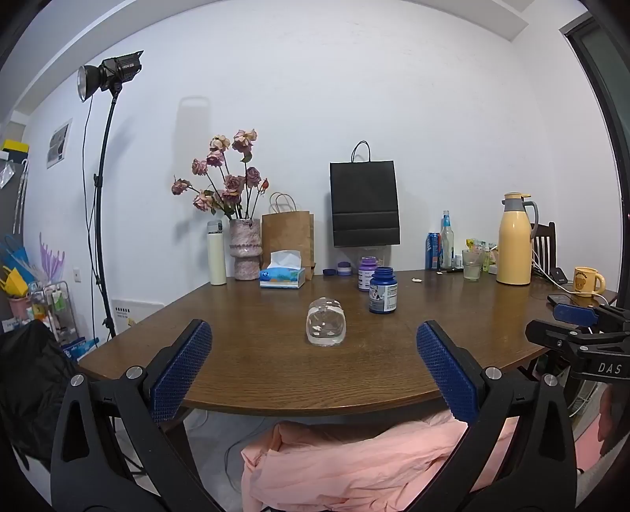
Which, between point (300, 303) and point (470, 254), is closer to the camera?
point (300, 303)

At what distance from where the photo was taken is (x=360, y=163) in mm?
877

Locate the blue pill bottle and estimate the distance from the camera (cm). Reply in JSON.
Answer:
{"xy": [382, 290], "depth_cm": 50.5}

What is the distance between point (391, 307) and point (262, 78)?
1.144m

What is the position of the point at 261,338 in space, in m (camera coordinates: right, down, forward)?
(-0.094, 0.159, 0.410)

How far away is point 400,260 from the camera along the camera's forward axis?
40.81 inches

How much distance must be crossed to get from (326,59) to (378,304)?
1.170 metres

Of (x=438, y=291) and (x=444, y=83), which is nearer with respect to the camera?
(x=438, y=291)

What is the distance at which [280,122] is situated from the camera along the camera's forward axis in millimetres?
976

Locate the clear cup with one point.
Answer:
(325,321)

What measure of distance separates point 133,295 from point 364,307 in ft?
3.951

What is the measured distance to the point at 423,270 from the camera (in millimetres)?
1011

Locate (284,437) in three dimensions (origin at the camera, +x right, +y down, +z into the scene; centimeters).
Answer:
(-4.5, 29.3, 29.6)

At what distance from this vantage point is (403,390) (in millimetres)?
241

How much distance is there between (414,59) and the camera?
945mm

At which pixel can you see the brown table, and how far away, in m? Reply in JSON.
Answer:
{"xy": [252, 370], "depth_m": 0.304}

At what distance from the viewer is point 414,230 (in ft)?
3.360

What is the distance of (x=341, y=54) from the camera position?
3.093 feet

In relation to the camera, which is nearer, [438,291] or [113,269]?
[438,291]

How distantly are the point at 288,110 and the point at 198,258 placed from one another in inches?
31.22
